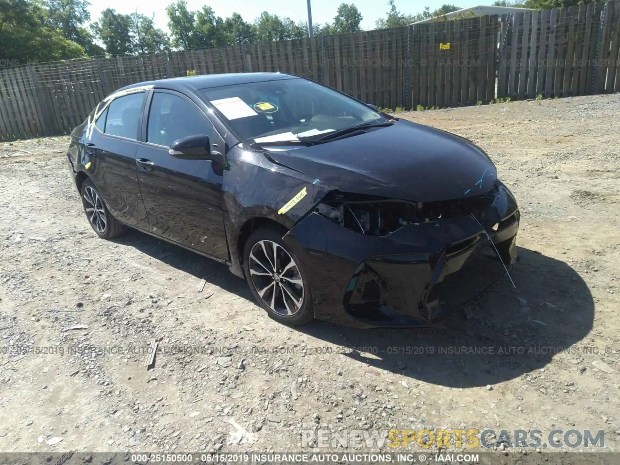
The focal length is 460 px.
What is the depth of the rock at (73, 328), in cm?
381.6
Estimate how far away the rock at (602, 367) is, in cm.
281.1
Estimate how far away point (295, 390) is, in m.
2.869
